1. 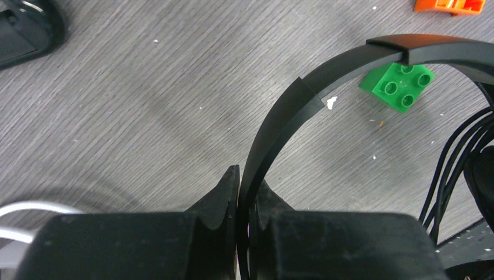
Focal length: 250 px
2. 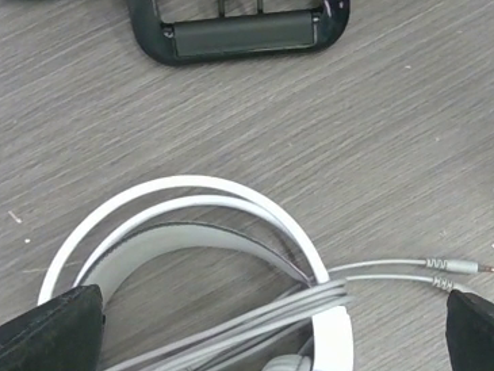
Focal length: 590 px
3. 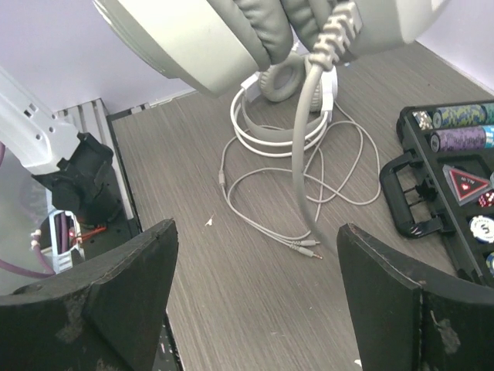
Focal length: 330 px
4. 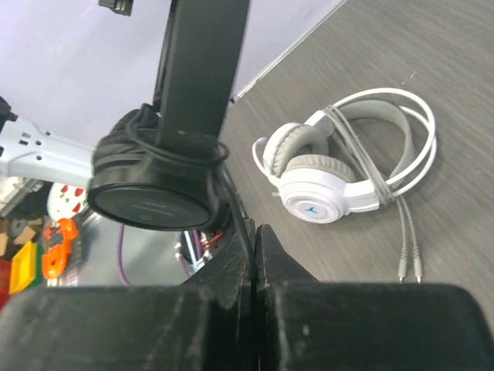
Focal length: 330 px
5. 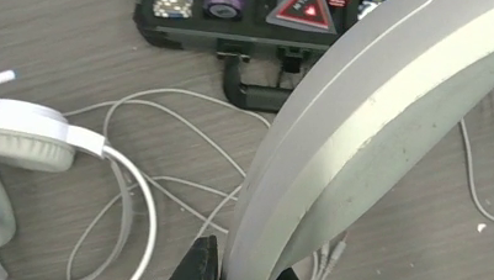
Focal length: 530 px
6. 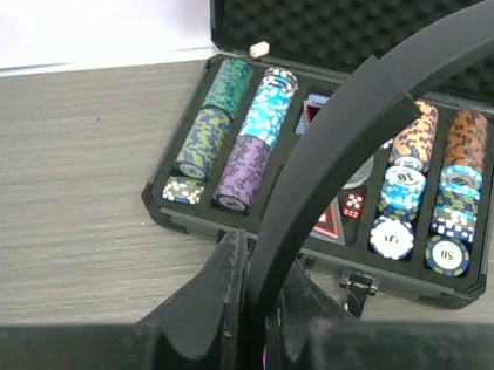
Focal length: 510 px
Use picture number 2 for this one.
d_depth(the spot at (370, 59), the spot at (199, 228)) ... 53 mm
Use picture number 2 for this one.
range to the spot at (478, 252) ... 363 mm
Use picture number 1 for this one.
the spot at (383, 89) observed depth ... 168 mm
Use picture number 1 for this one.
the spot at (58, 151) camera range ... 187 mm
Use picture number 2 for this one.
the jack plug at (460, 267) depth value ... 353 mm
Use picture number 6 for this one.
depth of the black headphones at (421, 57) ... 79 mm
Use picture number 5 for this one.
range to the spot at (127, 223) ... 524 mm
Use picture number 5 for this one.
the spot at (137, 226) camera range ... 545 mm
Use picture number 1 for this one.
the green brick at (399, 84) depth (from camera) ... 168 mm
